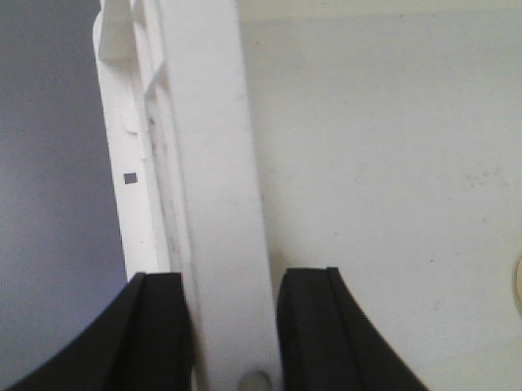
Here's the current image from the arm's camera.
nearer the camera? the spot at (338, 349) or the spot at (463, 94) the spot at (338, 349)
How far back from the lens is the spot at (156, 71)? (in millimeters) around 119 mm
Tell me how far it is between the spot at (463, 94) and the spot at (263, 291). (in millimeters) around 342 mm
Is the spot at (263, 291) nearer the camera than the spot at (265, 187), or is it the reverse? the spot at (263, 291)
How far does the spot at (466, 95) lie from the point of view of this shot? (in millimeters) around 383 mm
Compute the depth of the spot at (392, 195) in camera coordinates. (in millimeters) around 355 mm
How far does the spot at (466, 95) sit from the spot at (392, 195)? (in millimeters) around 103 mm
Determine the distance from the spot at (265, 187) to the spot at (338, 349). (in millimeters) around 265 mm
